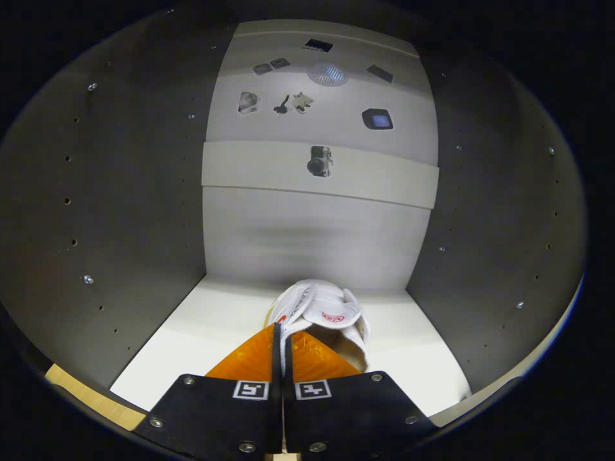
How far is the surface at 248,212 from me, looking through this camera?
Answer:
11.8 in
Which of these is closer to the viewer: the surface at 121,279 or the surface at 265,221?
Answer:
the surface at 121,279
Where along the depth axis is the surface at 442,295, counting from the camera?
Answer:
9.1 in
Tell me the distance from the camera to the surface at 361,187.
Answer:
11.5 in
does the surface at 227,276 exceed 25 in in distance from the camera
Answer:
no
